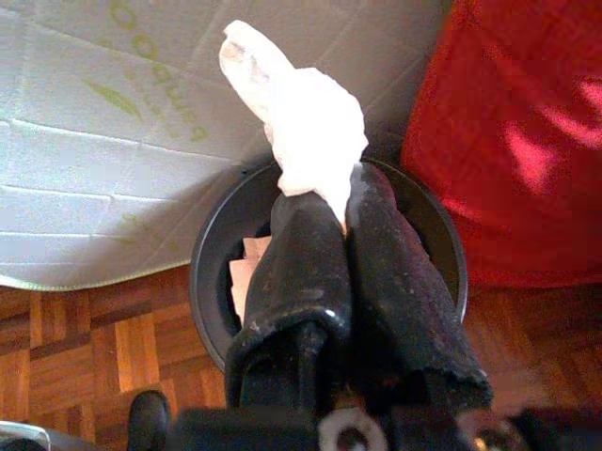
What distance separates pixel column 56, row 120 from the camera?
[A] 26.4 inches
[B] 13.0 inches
B
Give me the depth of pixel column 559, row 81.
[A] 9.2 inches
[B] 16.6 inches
A
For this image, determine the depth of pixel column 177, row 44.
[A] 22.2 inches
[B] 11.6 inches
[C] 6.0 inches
B
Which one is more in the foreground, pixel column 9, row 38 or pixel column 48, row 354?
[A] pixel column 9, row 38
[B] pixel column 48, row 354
A
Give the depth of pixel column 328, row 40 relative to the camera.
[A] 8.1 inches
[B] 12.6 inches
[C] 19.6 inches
B
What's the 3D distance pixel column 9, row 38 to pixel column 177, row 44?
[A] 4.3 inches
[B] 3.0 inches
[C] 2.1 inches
A
